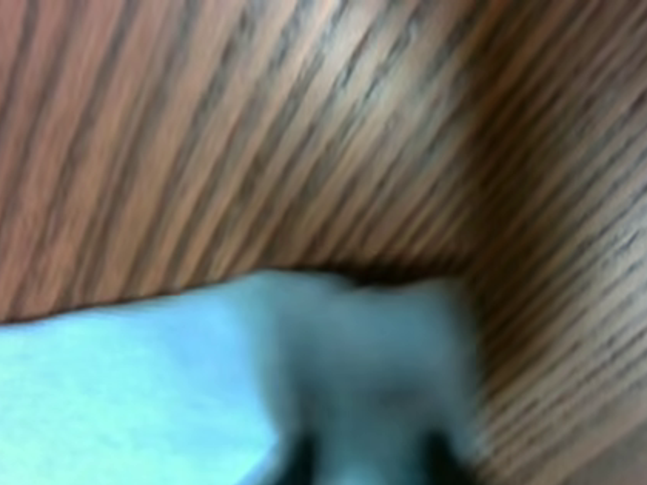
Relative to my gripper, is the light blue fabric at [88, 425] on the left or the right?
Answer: Left.
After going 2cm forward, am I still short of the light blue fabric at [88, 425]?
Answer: Nope.
